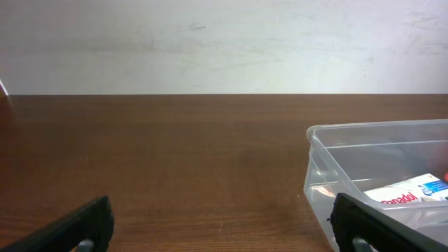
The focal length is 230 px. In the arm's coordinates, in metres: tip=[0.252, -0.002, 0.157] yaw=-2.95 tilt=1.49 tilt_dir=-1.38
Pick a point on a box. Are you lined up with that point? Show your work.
Box: at (367, 156)
Going straight down, the gripper lands: below the picture
Error right in the picture ≈ 0.224 m
Error up in the picture ≈ 0.213 m
Picture right, in the arm's axes = (cos(yaw), sin(yaw)) = (cos(-2.95), sin(-2.95)) = (-0.982, -0.190)
Picture up, in the arm's axes = (-sin(yaw), cos(yaw)) = (0.190, -0.982)
Move = error right × picture right + error up × picture up = 0.224 × (-0.982, -0.190) + 0.213 × (0.190, -0.982) = (-0.179, -0.252) m
Target = tip + move = (0.252, -0.002) + (-0.179, -0.252) = (0.073, -0.254) m
Distance to move = √((-0.179)² + (-0.252)²) = 0.309 m
Lined up (within 0.02 m)? 0.309 ≥ 0.02, so no
